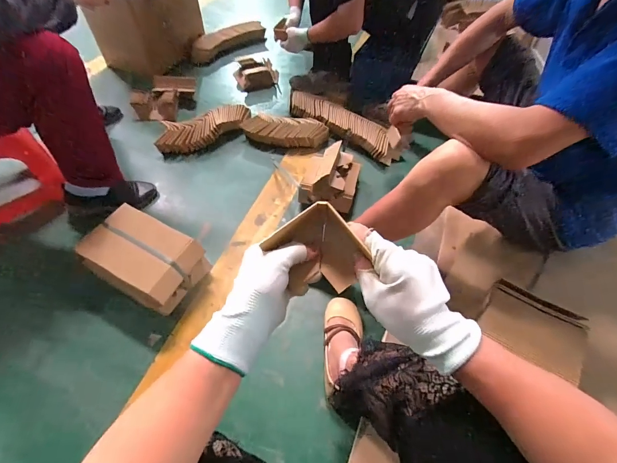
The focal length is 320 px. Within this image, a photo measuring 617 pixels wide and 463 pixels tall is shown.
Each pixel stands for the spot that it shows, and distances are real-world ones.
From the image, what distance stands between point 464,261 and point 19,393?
1.04 meters

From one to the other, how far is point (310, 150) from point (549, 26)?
0.76 meters

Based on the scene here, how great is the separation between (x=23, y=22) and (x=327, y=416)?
37.91 inches

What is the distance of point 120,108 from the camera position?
130.5cm

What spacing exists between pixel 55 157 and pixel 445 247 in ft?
3.28

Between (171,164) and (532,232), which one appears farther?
(171,164)

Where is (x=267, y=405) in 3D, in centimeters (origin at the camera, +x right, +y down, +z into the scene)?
(-8.9, 37.8, 69.9)

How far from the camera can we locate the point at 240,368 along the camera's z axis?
0.30 metres

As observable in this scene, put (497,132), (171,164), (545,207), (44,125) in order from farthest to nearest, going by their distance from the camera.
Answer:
(171,164) > (44,125) > (545,207) > (497,132)

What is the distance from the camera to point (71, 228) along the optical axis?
915 millimetres

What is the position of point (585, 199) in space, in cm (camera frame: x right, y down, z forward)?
(56.4, -6.6, 65.9)

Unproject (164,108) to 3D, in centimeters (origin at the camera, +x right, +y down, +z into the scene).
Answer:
(-57.6, -49.4, 129.1)

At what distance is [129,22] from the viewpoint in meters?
1.33

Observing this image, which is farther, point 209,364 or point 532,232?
point 532,232

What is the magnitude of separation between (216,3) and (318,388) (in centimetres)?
234.0

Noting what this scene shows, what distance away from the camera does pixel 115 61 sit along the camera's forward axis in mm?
1478

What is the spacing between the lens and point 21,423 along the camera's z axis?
0.67 m

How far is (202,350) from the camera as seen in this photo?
0.919 feet

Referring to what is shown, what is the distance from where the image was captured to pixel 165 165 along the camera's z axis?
112.0 centimetres

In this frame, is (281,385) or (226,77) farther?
(226,77)

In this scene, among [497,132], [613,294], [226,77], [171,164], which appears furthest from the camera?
[226,77]

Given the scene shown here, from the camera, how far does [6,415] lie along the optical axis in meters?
0.68

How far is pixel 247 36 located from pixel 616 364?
2009 millimetres
